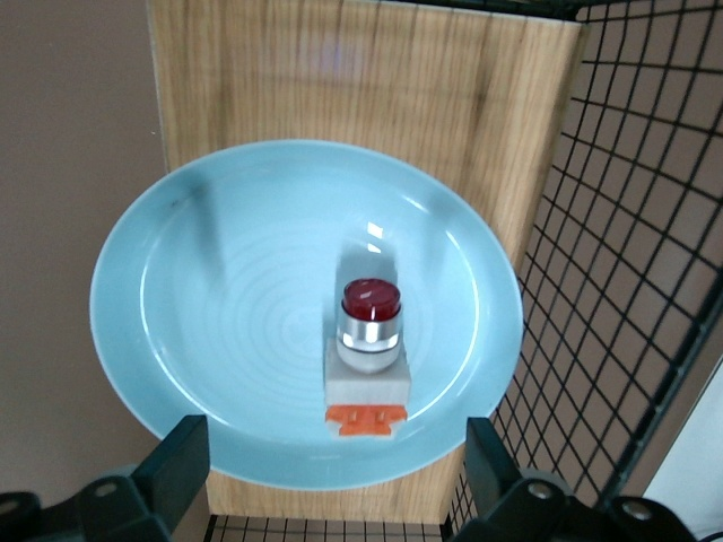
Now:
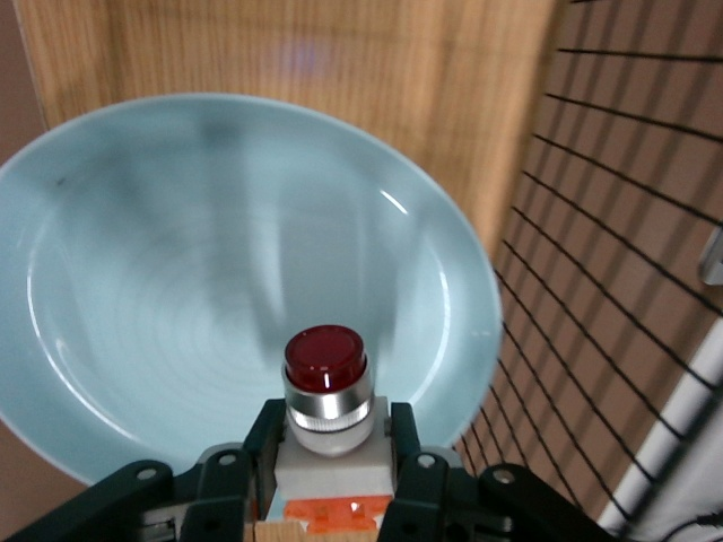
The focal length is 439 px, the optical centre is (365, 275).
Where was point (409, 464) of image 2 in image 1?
on the gripper
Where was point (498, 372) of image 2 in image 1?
[520, 364]
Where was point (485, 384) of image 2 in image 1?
[508, 374]
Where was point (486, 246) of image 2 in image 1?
[511, 258]
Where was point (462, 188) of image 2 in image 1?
[491, 209]
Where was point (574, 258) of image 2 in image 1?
[582, 268]
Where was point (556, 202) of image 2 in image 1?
[569, 223]
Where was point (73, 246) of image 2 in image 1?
[177, 254]
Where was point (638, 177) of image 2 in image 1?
[630, 208]
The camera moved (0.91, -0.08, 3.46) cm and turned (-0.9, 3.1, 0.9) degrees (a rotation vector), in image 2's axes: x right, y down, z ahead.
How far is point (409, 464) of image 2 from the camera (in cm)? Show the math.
In image 1: it moves with the camera, so can't triangulate
Estimated depth: about 11.6 cm
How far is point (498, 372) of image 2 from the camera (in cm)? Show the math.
In image 1: (520, 364)
Lens distortion: small
Without the rotation = (520, 364) rotated by (0.9, -3.1, -0.9) degrees = (495, 353)
Shift in y = 353 - 372 = -19 px
Pixels from centre = 353 - 275 = 78 px
Depth = (focal length * move down - pixels from centre * move ahead) / shift = (439 * (-0.08) - 78 * 3.46) / (-19) = (-35.12 - 269.88) / (-19) = -305 / (-19) = 16.1 cm
